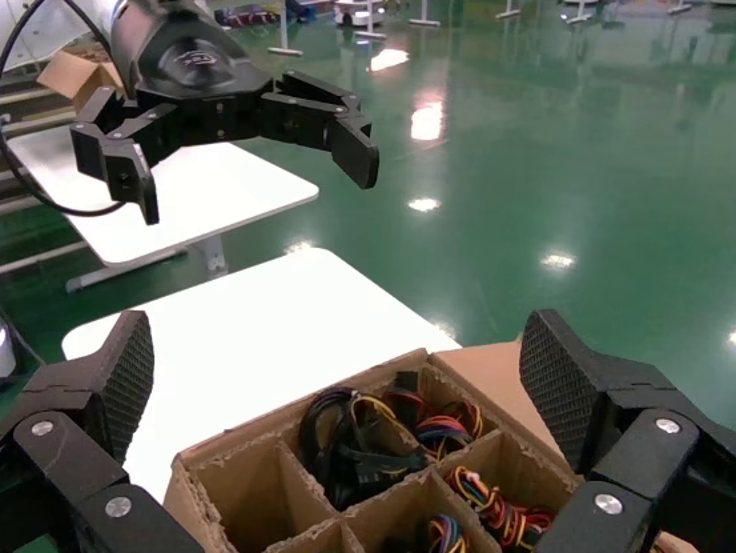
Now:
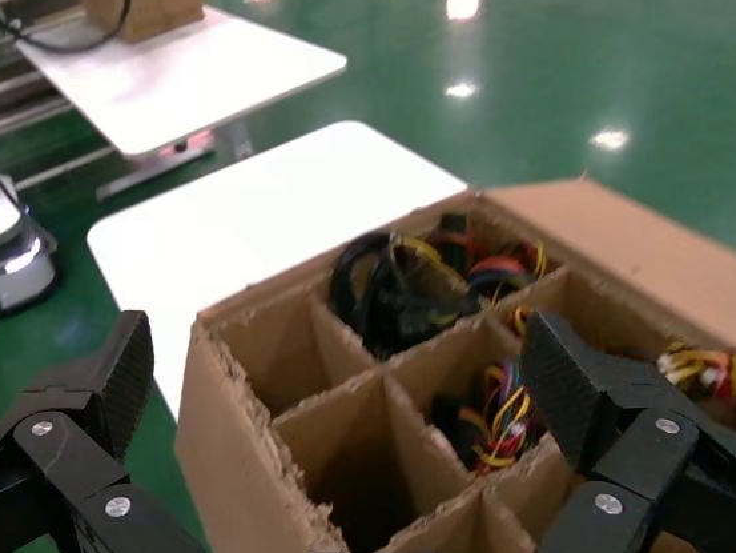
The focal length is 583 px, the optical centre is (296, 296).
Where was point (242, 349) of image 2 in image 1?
[216, 491]
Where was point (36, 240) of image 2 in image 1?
[2, 330]
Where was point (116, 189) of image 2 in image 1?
[87, 283]
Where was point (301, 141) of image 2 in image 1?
[272, 263]
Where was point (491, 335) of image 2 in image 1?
[435, 487]
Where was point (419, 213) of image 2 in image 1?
[378, 369]
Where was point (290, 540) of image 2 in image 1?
out of view
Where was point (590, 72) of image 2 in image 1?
[537, 204]
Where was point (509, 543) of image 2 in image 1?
out of view
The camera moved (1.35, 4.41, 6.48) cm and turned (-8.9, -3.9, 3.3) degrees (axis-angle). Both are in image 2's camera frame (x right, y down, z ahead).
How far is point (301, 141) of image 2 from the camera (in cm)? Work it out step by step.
Match in image 1: (272, 263)
Lens distortion: small
Corrected for the turn = (272, 263) rotated by (8.9, 3.9, -3.3) degrees = (307, 171)
Disparity in y = 171 - 141 = 30 px
Pixels from centre = 171 - 296 = -125 px
Depth = (focal length * move down - pixels from centre * move ahead) / disparity = (583 * 4.41 - (-125) * 6.48) / 30 = (2571.03 - (-810)) / 30 = 3381.03 / 30 = 112.7 cm
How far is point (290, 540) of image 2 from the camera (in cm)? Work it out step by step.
Match in image 1: out of view, so can't triangulate
Estimated depth: about 29.7 cm
